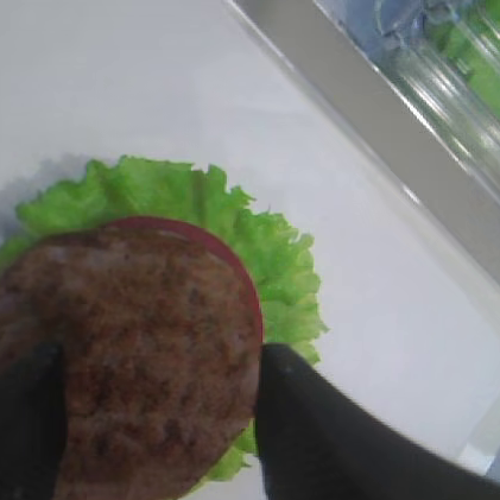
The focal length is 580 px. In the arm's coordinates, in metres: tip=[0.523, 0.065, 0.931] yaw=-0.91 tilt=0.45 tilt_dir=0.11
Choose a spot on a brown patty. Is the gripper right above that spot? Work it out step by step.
Brown patty: pixel (147, 314)
Going straight down, the gripper lands at: (134, 362)
Gap right in the image ≈ 0.003 m
Gap up in the image ≈ 0.013 m
Image right, in the arm's axes = (cos(yaw), sin(yaw)) = (cos(-0.91), sin(-0.91)) = (0.614, -0.790)
Image up, in the arm's axes = (-sin(yaw), cos(yaw)) = (0.790, 0.614)
Move = gap right * image right + gap up * image up = 0.003 * (0.614, -0.790) + 0.013 * (0.790, 0.614) = (0.012, 0.006) m
Target = tip + move = (0.523, 0.065) + (0.012, 0.006) = (0.535, 0.071) m
Length of the move = sqrt(0.012^2 + 0.006^2) = 0.013 m
Lined up (within 0.02 m)? 0.013 < 0.02, so yes
